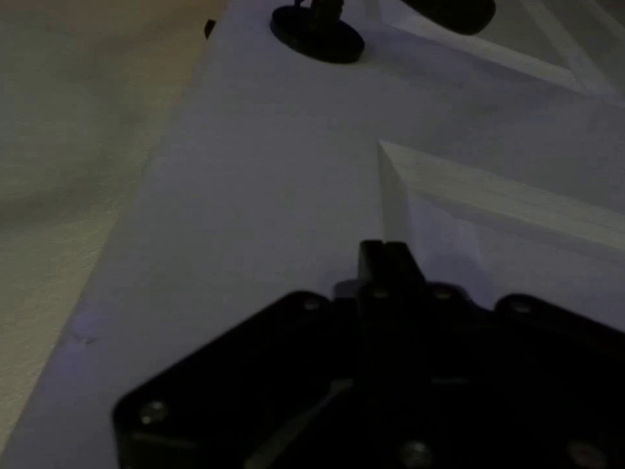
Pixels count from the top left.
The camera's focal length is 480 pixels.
The range from the camera to the spot at pixel (521, 312) is 123 mm.
From where the picture was taken, the spot at pixel (285, 420) is about 118 mm away.
The straight-line distance between the spot at pixel (288, 428) and the spot at pixel (144, 419) is 45 mm.
